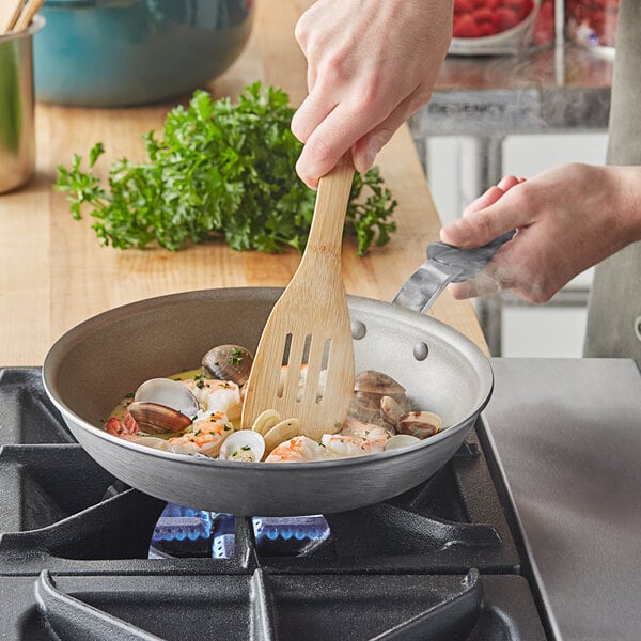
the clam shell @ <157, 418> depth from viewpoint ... 98.5 cm
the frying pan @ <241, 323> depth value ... 108.0 cm
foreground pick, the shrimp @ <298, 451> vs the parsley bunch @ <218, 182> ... The shrimp
